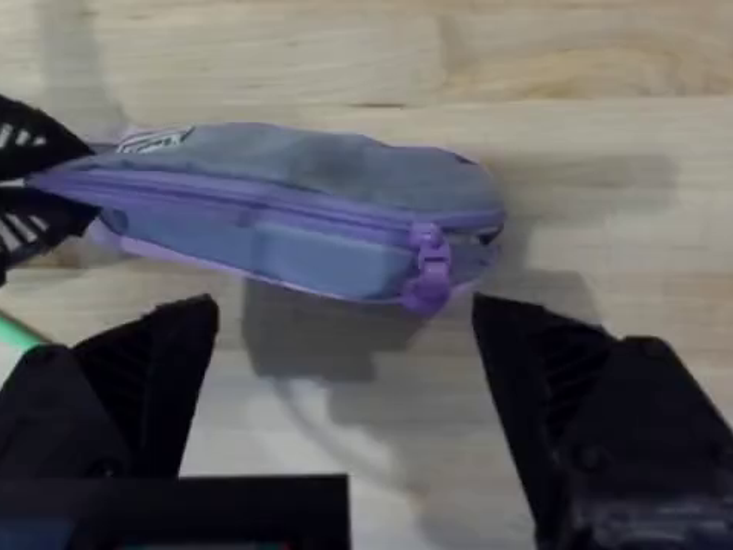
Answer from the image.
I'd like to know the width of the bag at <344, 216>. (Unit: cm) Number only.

6.8

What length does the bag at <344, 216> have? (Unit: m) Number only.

0.183

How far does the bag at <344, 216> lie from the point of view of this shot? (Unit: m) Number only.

0.212

